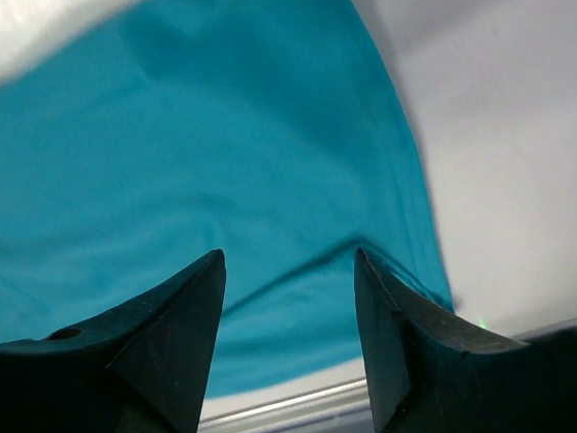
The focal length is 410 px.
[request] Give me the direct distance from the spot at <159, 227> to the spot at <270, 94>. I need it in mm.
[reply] 110 mm
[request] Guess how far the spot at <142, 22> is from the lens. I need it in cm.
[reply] 16.4 cm
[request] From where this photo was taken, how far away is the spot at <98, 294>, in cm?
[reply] 28.7 cm
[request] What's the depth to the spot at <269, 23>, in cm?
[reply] 16.6 cm
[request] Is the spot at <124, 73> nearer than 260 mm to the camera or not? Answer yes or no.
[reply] Yes
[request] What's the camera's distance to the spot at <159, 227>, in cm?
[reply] 24.5 cm
